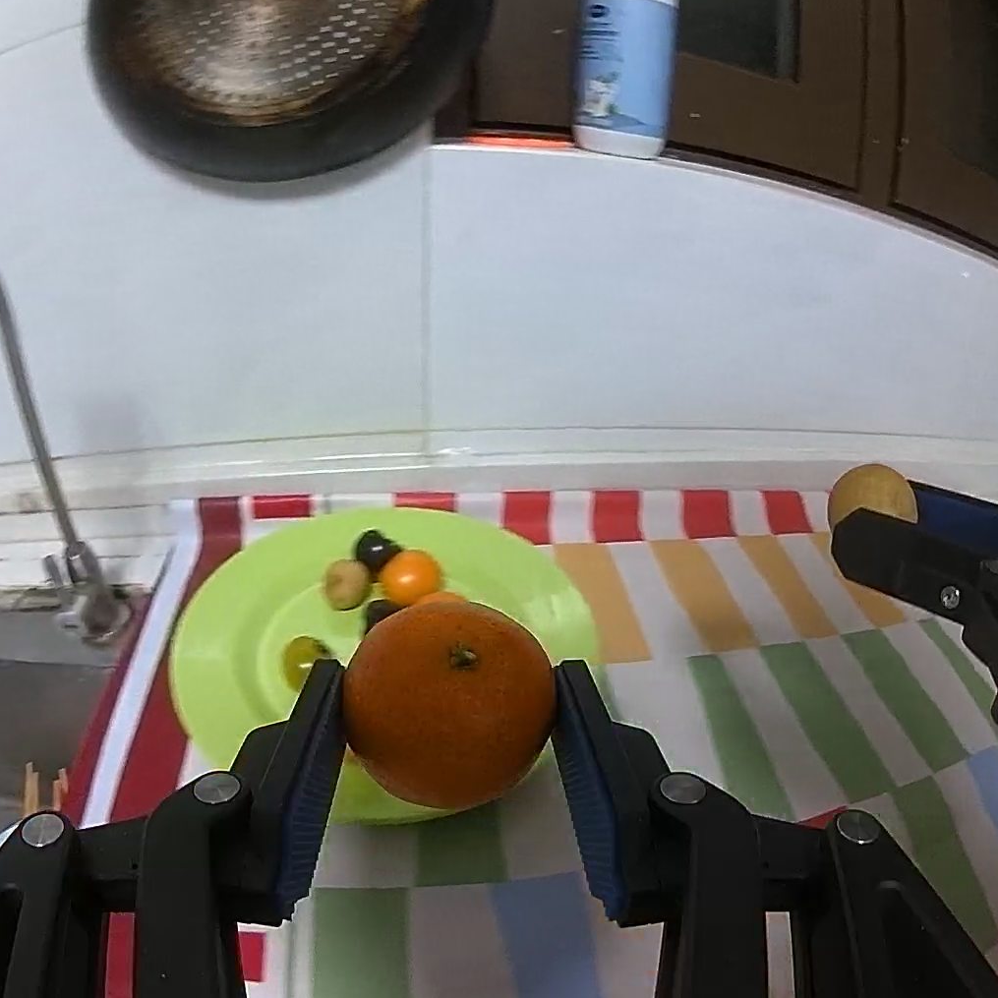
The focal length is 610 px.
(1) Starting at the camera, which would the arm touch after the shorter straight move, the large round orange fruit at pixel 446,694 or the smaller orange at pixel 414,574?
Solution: the large round orange fruit
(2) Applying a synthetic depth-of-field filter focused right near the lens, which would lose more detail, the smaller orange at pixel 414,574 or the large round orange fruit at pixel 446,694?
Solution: the smaller orange
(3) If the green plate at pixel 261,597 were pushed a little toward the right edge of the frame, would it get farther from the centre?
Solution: no
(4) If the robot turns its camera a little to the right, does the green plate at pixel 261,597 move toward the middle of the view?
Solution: no
